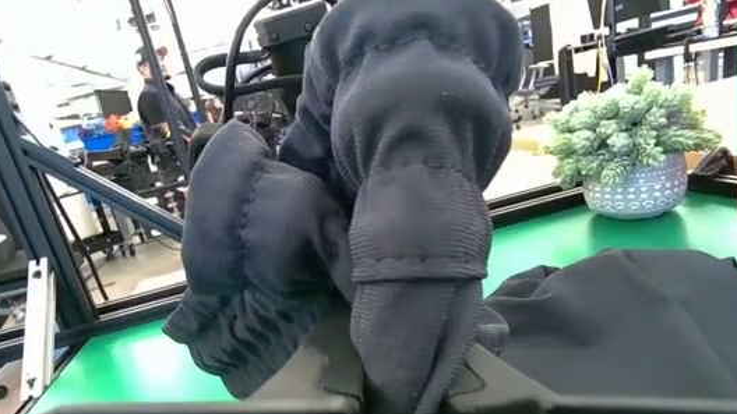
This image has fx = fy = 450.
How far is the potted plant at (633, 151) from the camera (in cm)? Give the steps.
True size ≈ 13.7 cm
Edges: (598, 94), (670, 210)
Size in pixels = √((670 - 598)² + (210 - 94)²) = 137 px
Distance from the camera = focal length × true size / size in pixels = 450 × 13.7 / 137 = 45.0 cm
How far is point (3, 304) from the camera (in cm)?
214.1
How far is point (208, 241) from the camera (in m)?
0.110
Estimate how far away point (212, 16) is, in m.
3.125
